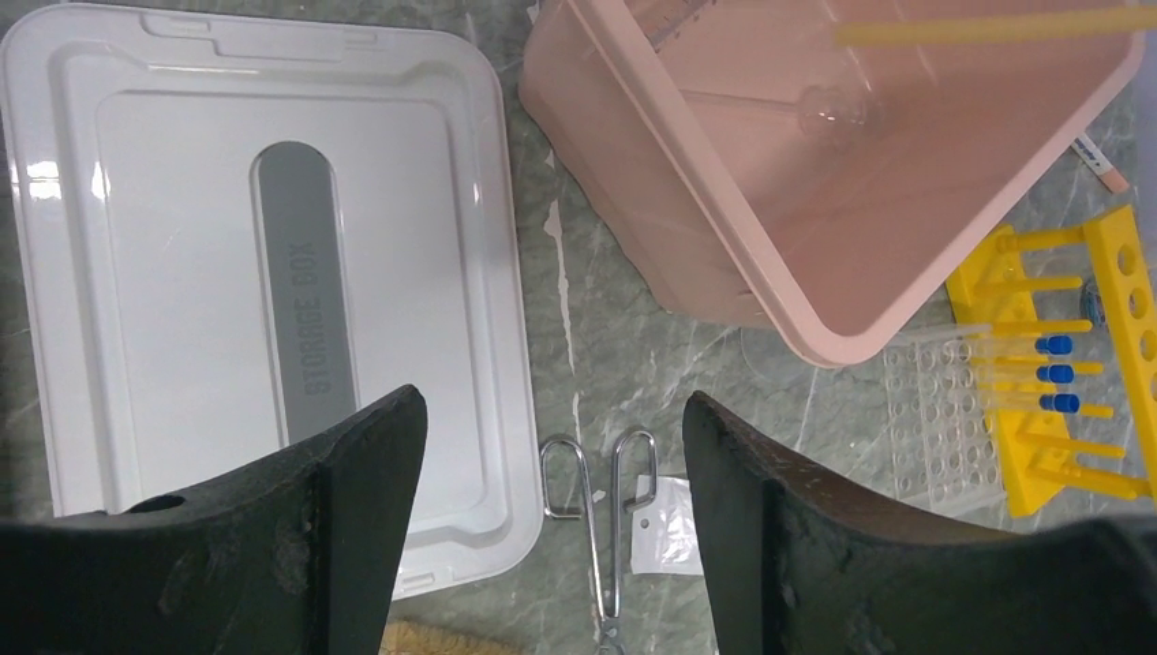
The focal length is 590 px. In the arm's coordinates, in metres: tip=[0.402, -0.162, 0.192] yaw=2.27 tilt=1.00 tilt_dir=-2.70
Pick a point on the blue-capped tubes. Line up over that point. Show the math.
Blue-capped tubes: pixel (1053, 369)
Going straight down, the gripper lands at: (445, 381)
Gap right in the picture ≈ 0.383 m
Gap up in the picture ≈ 0.010 m
Picture right, in the arm's axes = (cos(yaw), sin(yaw)) = (cos(2.27), sin(2.27)) = (-0.644, 0.765)
Picture up, in the arm's axes = (-sin(yaw), cos(yaw)) = (-0.765, -0.644)
Move = gap right * picture right + gap up * picture up = 0.383 * (-0.644, 0.765) + 0.010 * (-0.765, -0.644) = (-0.254, 0.287) m
Goal = tip + move = (0.402, -0.162) + (-0.254, 0.287) = (0.148, 0.125) m
Length of the move = sqrt((-0.254)^2 + 0.287^2) = 0.383 m
Lined up already (within 0.02 m)? 0.383 >= 0.02, so no
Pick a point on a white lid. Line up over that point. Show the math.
White lid: pixel (164, 273)
Going straight down, the gripper lands at: (445, 381)
Gap right in the picture ≈ -0.127 m
Gap up in the picture ≈ 0.048 m
Picture right, in the arm's axes = (cos(yaw), sin(yaw)) = (cos(2.27), sin(2.27)) = (-0.644, 0.765)
Picture up, in the arm's axes = (-sin(yaw), cos(yaw)) = (-0.765, -0.644)
Move = gap right * picture right + gap up * picture up = -0.127 * (-0.644, 0.765) + 0.048 * (-0.765, -0.644) = (0.045, -0.128) m
Goal = tip + move = (0.402, -0.162) + (0.045, -0.128) = (0.447, -0.290) m
Length of the move = sqrt(0.045^2 + (-0.128)^2) = 0.136 m
Lined up already (within 0.02 m)? 0.136 >= 0.02, so no
